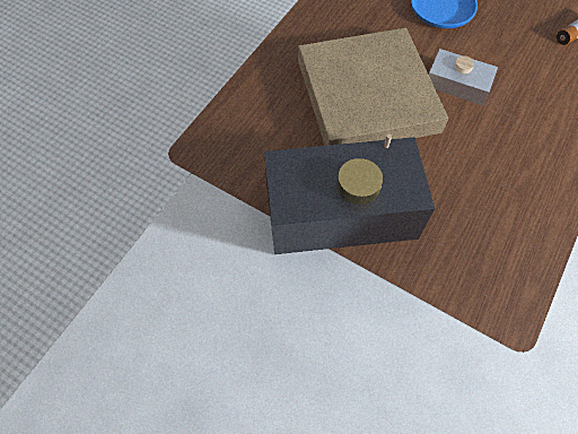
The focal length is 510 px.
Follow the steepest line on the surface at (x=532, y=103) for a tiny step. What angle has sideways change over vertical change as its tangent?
~90 deg.
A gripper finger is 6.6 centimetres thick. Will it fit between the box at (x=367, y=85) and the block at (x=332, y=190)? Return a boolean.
False
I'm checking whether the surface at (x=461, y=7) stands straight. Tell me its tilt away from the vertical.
~89 deg.
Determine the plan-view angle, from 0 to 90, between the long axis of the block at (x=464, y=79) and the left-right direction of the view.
~24 deg.
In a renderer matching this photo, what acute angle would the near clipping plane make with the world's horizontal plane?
~27 deg.
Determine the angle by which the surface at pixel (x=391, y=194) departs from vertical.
~90 deg.
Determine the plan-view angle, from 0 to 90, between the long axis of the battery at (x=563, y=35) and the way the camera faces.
~55 deg.
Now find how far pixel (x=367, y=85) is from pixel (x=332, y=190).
~18.3 centimetres.
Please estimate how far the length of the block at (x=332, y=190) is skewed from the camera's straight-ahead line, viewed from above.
~83 deg.
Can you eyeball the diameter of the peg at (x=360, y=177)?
~4.2 centimetres.
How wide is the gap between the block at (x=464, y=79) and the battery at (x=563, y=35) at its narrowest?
~12.1 centimetres.
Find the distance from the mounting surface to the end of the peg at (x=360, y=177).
~1.5 centimetres.
